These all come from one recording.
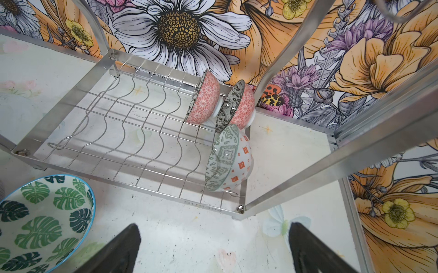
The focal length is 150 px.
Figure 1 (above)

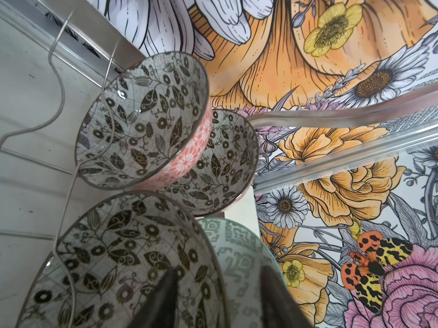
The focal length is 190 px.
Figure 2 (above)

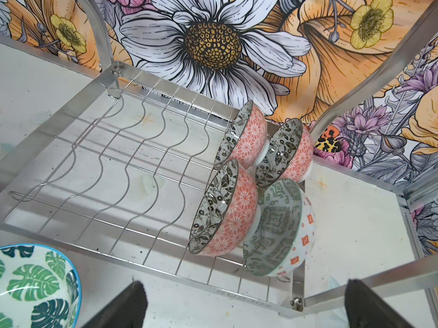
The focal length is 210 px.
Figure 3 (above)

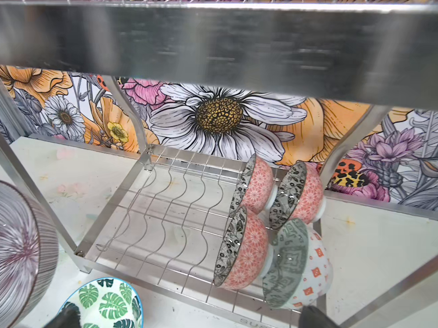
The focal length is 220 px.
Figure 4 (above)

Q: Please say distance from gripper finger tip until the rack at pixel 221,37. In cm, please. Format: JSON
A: {"result_cm": 11.1}
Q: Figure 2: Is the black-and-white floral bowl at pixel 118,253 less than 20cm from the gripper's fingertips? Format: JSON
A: {"result": true}
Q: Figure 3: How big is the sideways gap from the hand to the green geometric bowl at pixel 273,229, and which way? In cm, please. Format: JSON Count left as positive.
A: {"left_cm": -4.4}
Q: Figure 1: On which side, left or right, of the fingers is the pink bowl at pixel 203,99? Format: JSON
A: {"result": "left"}
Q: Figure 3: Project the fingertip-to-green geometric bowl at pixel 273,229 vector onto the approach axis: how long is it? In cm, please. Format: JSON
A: {"result_cm": 18.3}
